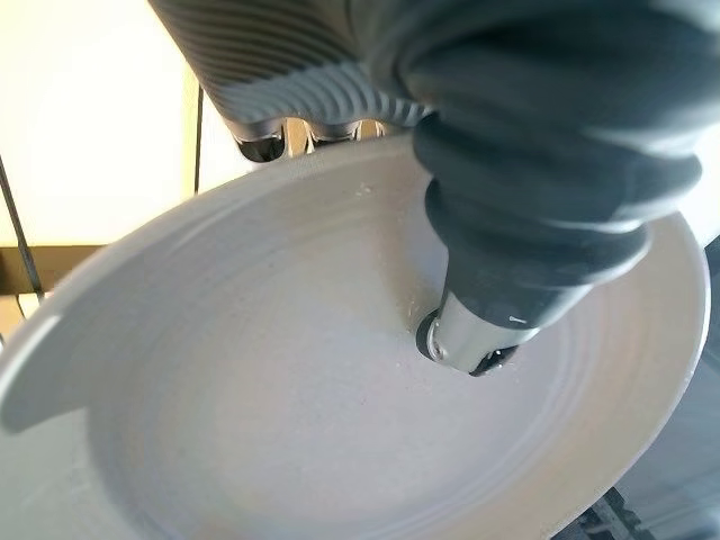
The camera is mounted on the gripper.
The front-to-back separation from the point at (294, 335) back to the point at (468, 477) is 67mm.
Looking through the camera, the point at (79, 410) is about 102mm away.
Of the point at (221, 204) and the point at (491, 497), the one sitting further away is the point at (491, 497).
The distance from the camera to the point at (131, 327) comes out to 94mm.
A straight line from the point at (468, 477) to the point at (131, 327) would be 171mm long.
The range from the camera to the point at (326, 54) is 65mm.
